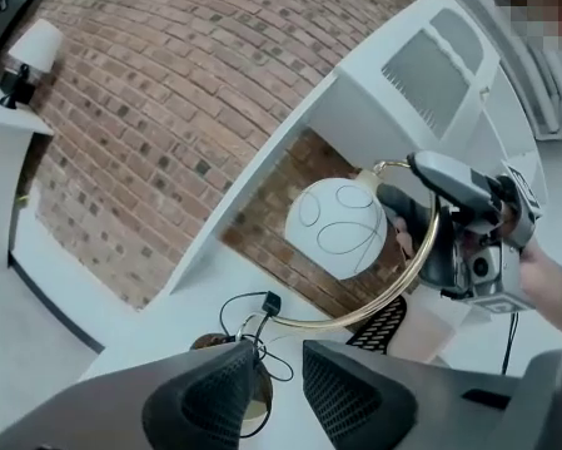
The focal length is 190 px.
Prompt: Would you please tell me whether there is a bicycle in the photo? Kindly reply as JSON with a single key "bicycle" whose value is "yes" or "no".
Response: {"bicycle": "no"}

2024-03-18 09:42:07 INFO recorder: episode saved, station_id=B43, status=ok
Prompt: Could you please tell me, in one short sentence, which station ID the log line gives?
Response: The station ID is B43.

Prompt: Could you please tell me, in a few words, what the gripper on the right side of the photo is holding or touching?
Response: A round white globe with looping lines

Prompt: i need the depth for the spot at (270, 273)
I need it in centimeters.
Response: Roughly 65.0cm.

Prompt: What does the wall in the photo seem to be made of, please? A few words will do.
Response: Reddish-brown brick

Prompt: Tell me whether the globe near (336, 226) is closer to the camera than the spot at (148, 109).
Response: Yes.

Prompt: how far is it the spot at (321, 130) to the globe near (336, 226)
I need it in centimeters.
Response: Roughly 41.8cm.

